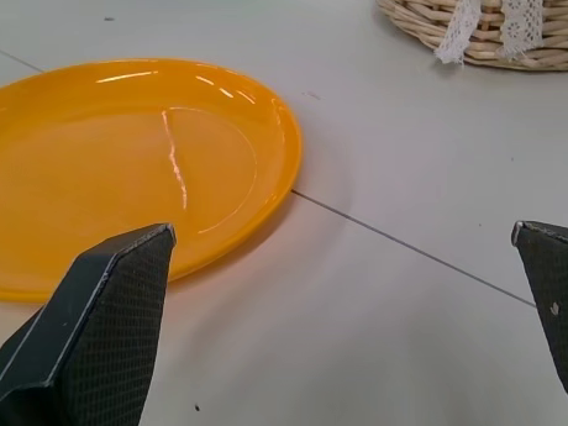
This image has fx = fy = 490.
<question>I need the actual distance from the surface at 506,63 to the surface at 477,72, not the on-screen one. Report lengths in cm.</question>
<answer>Close to 2.1 cm.</answer>
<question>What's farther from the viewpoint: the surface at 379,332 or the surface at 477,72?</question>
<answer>The surface at 477,72 is more distant.</answer>
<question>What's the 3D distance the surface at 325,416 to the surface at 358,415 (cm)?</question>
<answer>Around 1.1 cm, point to point.</answer>
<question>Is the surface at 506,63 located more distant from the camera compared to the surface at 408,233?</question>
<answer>yes</answer>
